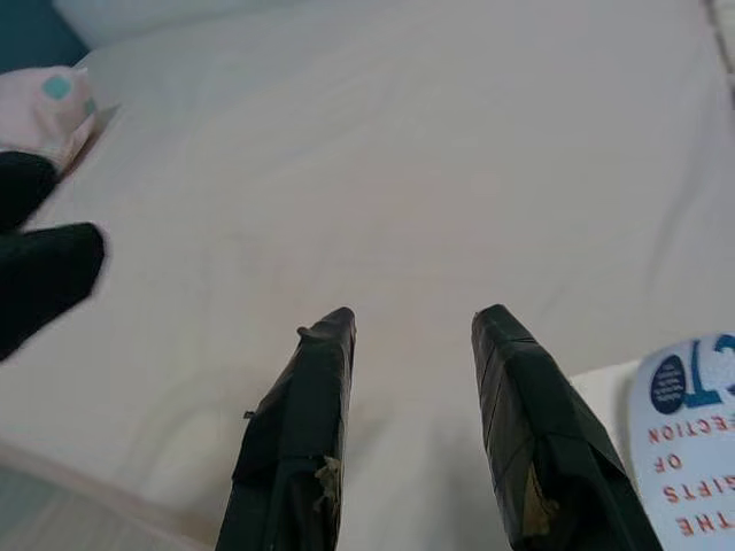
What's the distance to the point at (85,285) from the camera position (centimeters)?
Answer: 12.3cm
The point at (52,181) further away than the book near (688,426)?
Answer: No
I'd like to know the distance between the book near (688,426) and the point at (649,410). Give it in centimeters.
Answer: 2.1cm
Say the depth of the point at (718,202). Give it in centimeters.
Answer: 35.8cm
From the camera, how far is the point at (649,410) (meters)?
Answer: 0.287m
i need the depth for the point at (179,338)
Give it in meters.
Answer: 0.467m
